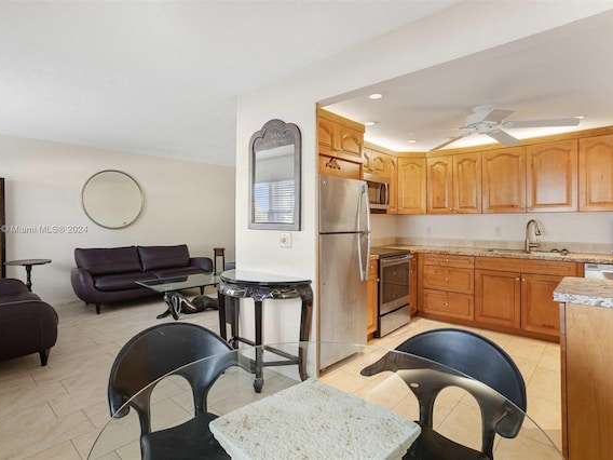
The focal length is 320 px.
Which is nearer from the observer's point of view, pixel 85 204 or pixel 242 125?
pixel 242 125

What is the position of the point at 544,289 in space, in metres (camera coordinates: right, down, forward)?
(2.50, 0.63, 3.52)

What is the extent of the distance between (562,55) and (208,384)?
111 inches

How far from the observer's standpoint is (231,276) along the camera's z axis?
263 cm

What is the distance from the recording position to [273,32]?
200 cm

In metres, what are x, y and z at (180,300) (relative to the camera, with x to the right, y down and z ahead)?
(-1.20, 0.67, 3.06)

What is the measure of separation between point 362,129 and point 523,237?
2.64 m

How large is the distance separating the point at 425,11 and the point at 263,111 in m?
1.46

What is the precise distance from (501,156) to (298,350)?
11.5 ft

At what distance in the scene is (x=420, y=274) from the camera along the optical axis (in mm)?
4361

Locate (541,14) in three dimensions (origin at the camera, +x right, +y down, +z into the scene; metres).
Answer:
(1.08, -0.99, 1.54)

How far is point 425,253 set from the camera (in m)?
4.31

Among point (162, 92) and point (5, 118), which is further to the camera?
point (5, 118)

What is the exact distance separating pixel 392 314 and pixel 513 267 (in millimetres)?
1427

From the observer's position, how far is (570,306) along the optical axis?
1.53 meters

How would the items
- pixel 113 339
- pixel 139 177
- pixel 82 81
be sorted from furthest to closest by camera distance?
1. pixel 139 177
2. pixel 113 339
3. pixel 82 81

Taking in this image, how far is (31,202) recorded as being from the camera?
4.50 metres

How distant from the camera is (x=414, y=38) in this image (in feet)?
6.30

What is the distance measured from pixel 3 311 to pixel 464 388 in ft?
10.9

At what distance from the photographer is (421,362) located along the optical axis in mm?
1527

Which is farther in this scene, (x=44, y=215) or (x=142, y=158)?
(x=142, y=158)

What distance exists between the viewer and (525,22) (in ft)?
5.18

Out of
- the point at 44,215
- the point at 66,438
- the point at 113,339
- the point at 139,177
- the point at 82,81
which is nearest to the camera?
the point at 66,438
